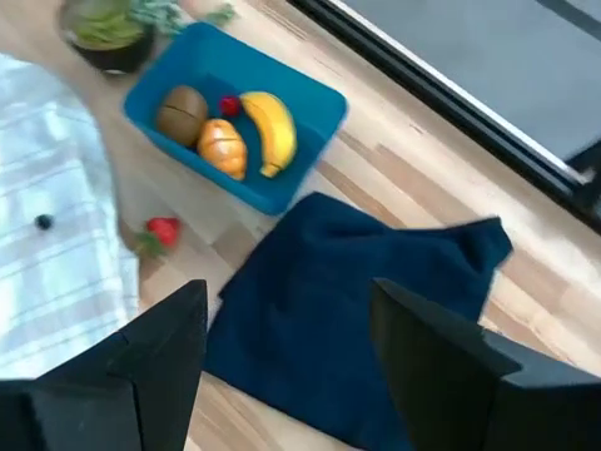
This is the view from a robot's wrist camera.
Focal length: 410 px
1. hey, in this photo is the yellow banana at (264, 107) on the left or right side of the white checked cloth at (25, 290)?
Right
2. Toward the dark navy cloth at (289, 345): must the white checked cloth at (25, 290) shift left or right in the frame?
Right
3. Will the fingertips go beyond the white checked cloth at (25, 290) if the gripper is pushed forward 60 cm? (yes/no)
Yes
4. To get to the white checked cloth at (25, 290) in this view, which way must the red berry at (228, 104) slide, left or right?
Left
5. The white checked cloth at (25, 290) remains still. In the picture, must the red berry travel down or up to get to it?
Down
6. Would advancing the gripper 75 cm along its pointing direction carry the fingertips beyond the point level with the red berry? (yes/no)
Yes
